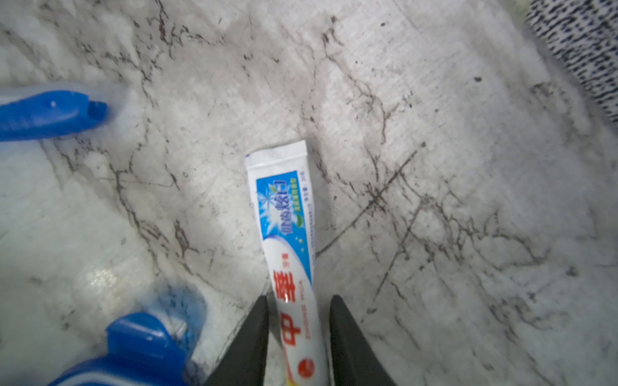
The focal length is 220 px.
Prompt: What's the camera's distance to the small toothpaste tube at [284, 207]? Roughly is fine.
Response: Around 9 cm

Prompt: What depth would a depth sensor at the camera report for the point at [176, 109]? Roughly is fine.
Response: Around 10 cm

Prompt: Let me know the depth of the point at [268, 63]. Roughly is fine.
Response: Around 11 cm

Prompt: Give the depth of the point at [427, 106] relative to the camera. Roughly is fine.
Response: Around 10 cm

